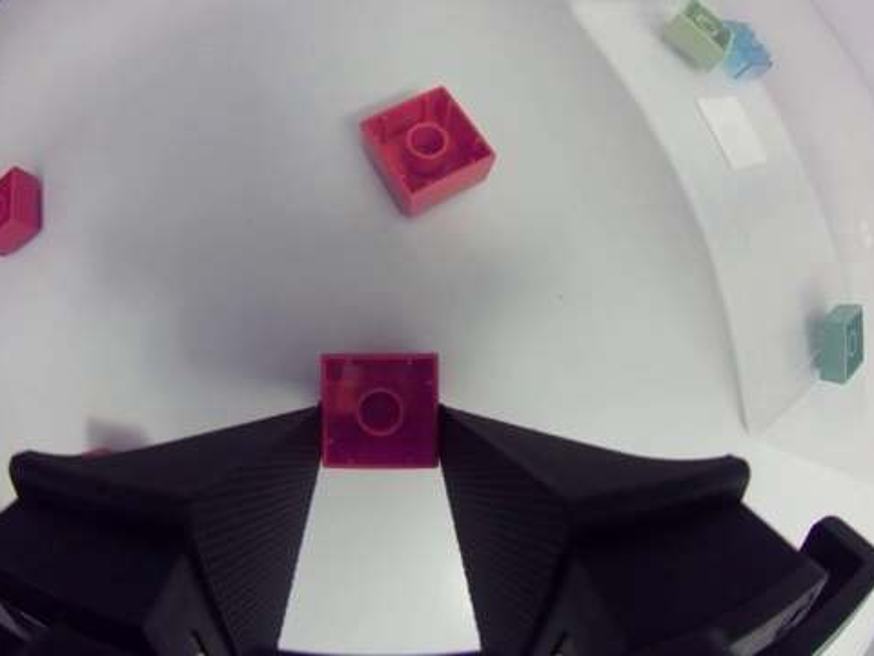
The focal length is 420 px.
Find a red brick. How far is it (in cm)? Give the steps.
Position in the image: (379, 410)
Edges: (379, 354), (379, 467)
Span in pixels = 467 - 354 = 113 px
True span ≈ 3.0 cm
Depth = focal length · true span / span in pixels = 420 · 3.0 / 113 = 11.2 cm
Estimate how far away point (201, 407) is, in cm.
13.5
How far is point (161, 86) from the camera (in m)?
0.154
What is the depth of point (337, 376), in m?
0.107
